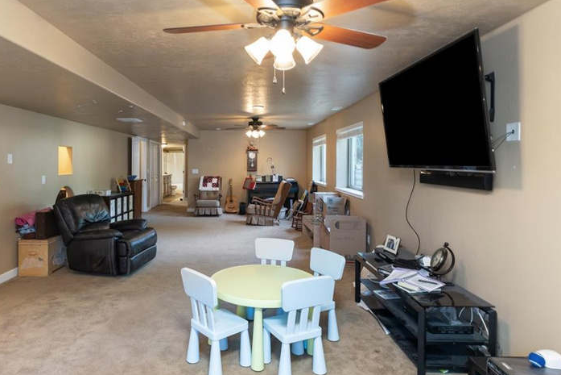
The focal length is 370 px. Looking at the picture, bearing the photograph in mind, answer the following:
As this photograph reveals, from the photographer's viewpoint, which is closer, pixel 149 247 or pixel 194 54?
pixel 194 54

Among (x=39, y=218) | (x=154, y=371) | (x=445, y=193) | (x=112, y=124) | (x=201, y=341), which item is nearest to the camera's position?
(x=154, y=371)

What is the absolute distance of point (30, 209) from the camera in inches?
177

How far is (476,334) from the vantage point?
8.97 ft

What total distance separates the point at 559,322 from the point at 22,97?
15.2ft

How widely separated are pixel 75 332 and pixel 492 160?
327cm

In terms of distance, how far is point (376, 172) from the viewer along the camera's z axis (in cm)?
504

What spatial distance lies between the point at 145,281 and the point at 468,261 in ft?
10.6

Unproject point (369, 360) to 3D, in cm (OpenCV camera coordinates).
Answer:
(61, 122, 276)

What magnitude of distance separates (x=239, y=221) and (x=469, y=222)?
620cm

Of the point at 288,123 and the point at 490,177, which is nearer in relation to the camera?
the point at 490,177

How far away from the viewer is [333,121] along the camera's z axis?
23.8 feet

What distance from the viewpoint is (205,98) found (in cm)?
510

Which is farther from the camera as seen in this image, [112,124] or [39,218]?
[112,124]

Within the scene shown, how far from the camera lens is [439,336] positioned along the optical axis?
8.78 feet

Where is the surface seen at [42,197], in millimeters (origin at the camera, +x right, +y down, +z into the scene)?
(-3325, 146, 4806)

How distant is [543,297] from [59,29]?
3.47 metres

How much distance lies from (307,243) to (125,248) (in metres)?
3.21

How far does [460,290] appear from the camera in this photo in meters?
2.90

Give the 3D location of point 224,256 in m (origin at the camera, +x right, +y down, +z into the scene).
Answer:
(-0.85, 1.01, 5.38)

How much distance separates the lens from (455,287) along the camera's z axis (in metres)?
2.98

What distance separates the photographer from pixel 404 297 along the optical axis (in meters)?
2.75

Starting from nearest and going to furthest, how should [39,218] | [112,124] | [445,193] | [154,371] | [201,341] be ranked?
[154,371] < [201,341] < [445,193] < [39,218] < [112,124]
